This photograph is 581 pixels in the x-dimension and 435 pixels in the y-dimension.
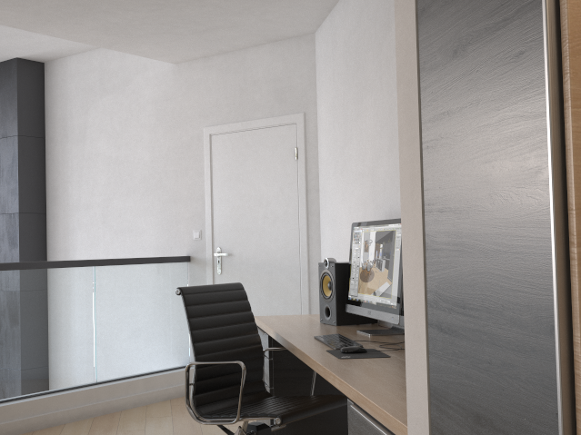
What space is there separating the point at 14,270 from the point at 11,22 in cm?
165

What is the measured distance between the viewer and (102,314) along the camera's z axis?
578cm

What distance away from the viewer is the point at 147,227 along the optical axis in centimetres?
683

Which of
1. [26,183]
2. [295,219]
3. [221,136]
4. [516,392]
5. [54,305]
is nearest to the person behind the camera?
[516,392]

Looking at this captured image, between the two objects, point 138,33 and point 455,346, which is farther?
point 138,33

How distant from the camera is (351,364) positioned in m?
2.90

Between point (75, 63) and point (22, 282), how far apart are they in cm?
289

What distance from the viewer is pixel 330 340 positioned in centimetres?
355

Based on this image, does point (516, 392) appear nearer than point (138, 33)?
Yes

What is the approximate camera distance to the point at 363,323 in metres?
4.28

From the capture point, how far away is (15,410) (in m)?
5.03

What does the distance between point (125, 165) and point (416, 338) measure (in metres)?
5.50

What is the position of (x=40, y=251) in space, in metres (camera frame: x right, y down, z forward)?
(-2.39, 0.32, 7.56)

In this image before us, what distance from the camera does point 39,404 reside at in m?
5.19

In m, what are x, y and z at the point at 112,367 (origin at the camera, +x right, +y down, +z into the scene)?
(-1.31, 1.10, 5.83)

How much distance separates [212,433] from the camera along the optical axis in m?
5.05

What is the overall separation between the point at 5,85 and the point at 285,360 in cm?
469

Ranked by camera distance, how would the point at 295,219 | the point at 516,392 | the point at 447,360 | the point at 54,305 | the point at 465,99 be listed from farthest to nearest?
the point at 295,219, the point at 54,305, the point at 447,360, the point at 465,99, the point at 516,392

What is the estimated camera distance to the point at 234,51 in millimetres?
6292

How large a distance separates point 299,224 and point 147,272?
125cm

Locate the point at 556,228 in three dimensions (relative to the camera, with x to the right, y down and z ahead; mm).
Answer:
(376, 15, 1180)

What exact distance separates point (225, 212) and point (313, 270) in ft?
3.03
